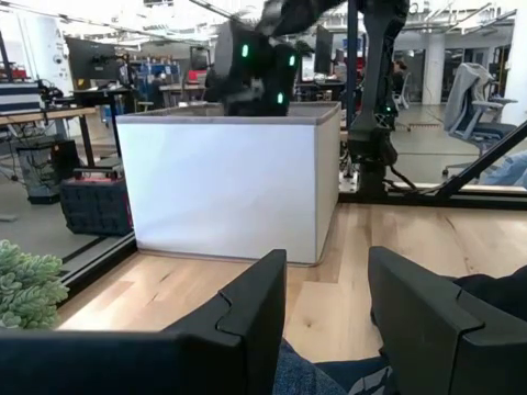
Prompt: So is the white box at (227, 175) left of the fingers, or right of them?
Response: left

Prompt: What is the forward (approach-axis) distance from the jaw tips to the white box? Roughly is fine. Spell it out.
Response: fifteen inches

